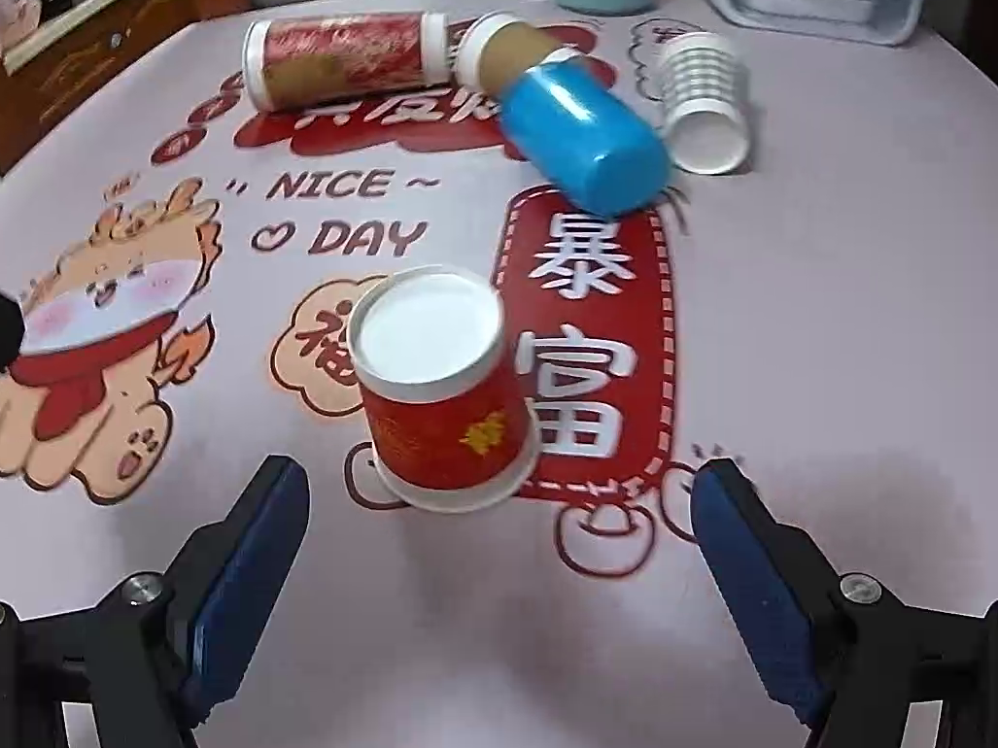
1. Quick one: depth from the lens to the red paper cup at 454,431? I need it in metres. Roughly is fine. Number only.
0.20
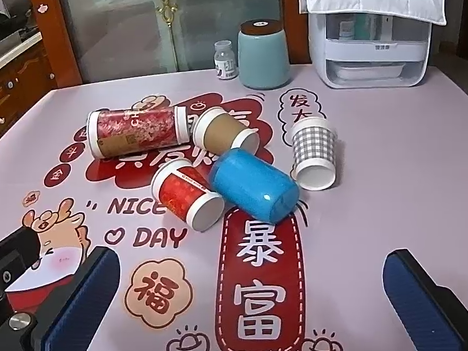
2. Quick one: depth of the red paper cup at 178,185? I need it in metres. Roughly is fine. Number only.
0.39
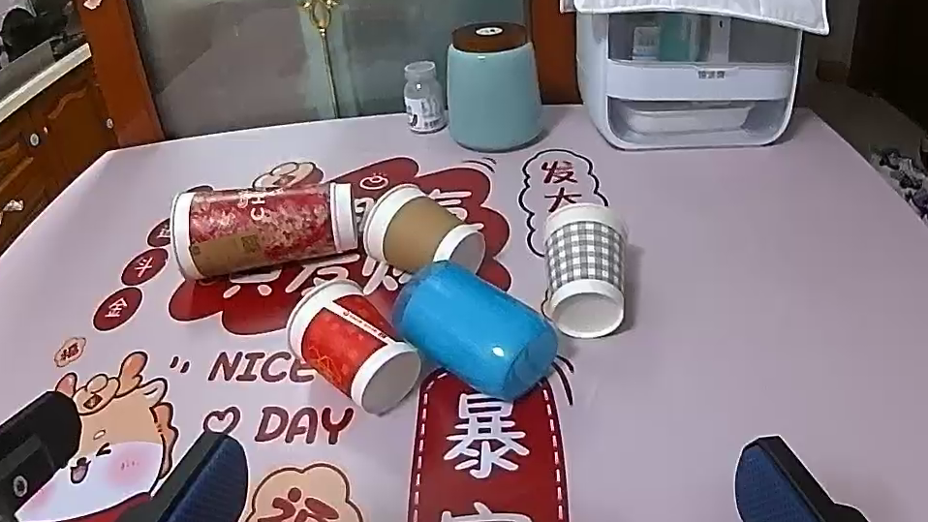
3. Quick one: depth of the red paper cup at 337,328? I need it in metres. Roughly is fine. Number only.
0.39
